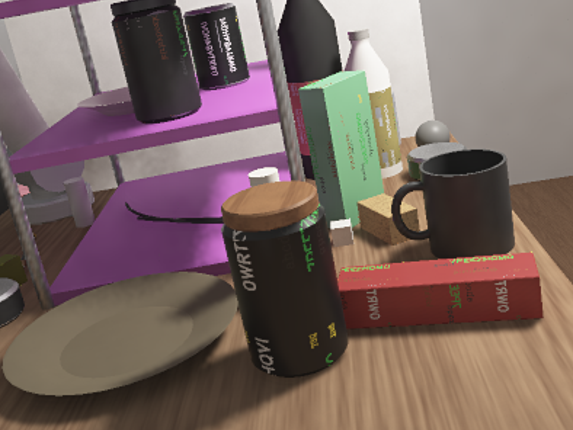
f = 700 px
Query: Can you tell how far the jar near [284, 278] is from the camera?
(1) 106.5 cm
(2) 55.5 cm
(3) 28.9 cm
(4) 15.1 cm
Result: 2
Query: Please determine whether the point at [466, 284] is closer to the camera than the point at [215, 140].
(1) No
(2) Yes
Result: 2
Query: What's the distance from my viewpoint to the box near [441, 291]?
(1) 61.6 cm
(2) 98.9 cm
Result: 1
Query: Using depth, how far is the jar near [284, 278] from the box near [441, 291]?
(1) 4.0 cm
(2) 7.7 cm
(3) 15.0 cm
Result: 3
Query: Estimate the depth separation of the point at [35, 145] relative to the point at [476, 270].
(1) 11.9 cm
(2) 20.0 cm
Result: 2
